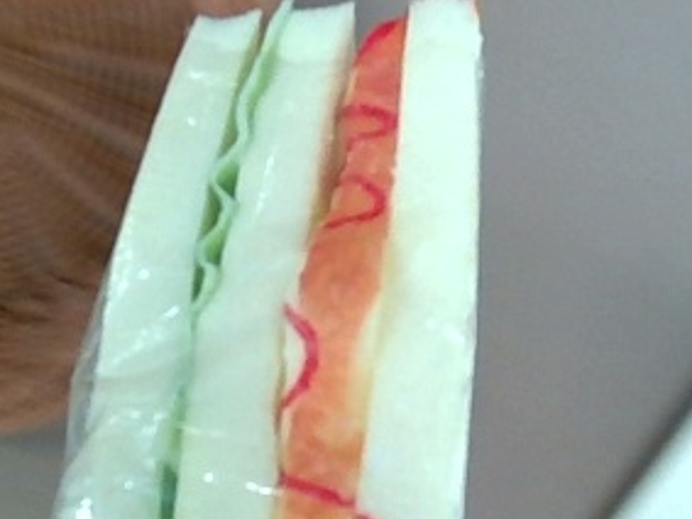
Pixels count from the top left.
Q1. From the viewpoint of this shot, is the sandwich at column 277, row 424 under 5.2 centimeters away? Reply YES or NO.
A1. NO

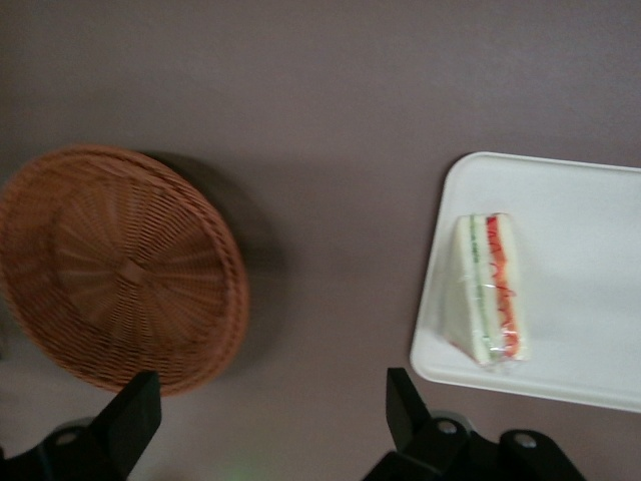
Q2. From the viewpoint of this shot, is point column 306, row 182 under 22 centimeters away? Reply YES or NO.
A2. NO

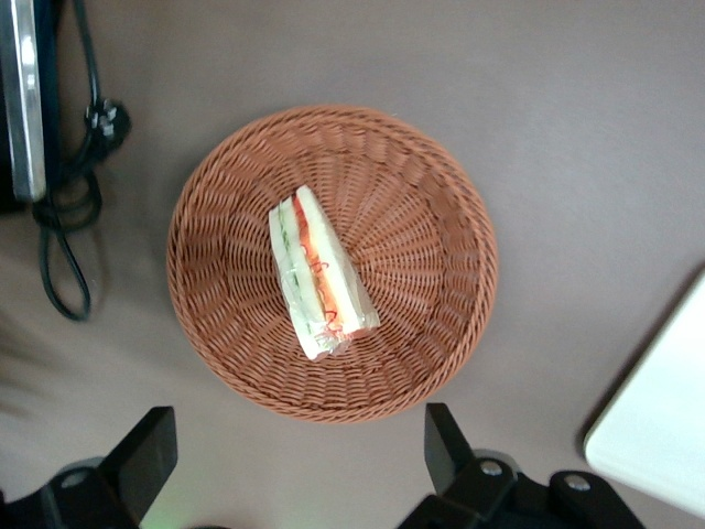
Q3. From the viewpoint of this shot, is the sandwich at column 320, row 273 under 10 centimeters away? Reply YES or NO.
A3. NO

